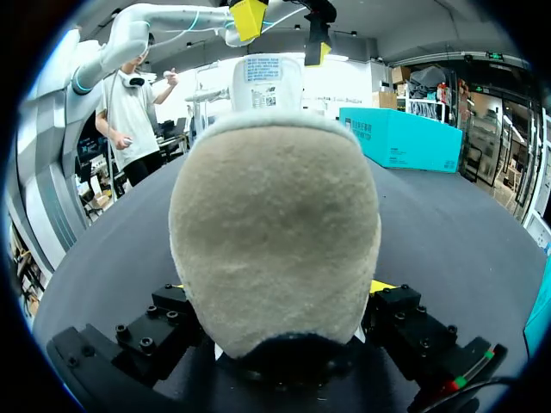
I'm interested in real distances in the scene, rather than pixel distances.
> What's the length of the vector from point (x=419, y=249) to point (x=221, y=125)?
Approximately 7.8 inches.
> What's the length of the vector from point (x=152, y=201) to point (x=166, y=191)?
Approximately 1.7 inches.
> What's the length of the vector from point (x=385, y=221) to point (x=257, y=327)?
Approximately 7.7 inches.
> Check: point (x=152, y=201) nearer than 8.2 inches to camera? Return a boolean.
False
